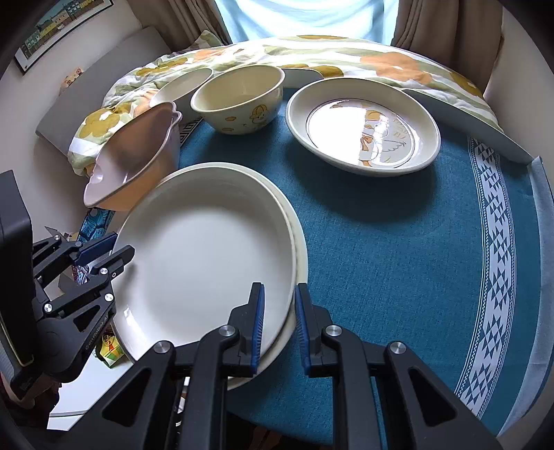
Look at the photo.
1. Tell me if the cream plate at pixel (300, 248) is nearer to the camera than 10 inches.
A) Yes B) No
A) Yes
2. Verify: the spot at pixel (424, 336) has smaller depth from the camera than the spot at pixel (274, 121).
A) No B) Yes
B) Yes
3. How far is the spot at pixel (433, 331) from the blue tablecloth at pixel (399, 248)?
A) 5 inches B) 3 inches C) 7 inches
B) 3 inches
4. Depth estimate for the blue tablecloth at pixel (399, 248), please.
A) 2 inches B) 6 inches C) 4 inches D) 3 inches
B) 6 inches
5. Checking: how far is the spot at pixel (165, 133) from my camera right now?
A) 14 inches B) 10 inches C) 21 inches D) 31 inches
B) 10 inches
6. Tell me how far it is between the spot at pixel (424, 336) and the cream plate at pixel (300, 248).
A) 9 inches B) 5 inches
B) 5 inches
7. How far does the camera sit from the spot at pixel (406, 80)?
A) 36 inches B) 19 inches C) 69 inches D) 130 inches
B) 19 inches
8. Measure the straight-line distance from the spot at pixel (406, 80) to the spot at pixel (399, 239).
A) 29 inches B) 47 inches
A) 29 inches
